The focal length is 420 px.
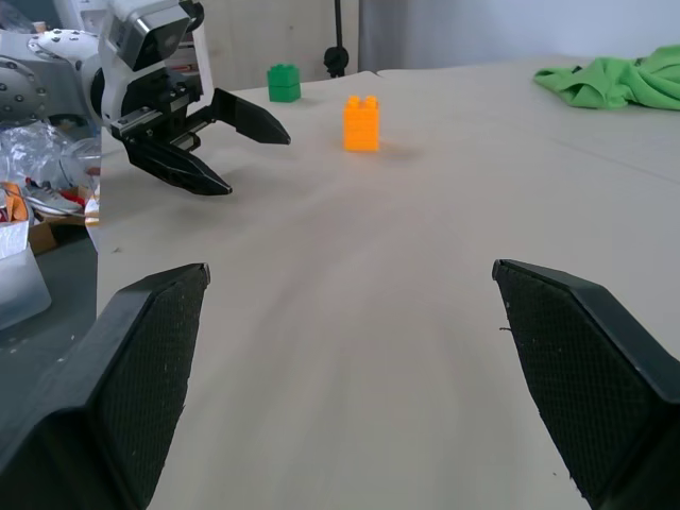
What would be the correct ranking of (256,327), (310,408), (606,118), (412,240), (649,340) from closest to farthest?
1. (649,340)
2. (310,408)
3. (256,327)
4. (412,240)
5. (606,118)

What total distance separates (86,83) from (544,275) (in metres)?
0.339

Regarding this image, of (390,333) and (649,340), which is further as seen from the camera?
(390,333)

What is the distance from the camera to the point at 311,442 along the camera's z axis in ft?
0.481

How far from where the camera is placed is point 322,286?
8.80 inches

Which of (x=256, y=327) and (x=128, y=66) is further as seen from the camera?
(x=128, y=66)

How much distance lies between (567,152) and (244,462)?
385 millimetres

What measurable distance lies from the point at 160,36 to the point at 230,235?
0.129m

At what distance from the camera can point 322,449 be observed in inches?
5.67

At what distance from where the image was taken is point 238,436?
0.490ft

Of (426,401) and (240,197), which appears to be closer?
(426,401)

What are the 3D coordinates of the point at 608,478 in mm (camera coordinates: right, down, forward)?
(43, 35, 64)

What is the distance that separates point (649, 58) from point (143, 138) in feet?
2.235

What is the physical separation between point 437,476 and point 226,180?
0.880 ft

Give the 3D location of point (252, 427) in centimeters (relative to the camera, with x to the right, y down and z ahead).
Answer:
(-2.9, 6.4, 15.2)

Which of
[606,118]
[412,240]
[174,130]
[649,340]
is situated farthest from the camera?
[606,118]

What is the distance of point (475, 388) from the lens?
16.3cm

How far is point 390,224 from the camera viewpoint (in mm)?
277

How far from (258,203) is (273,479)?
20.3 cm

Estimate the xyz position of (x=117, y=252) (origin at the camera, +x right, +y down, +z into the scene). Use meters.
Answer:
(-0.132, 0.000, 0.257)

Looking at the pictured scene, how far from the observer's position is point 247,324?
0.200 metres

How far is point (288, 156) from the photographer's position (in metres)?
0.384

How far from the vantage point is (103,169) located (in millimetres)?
363
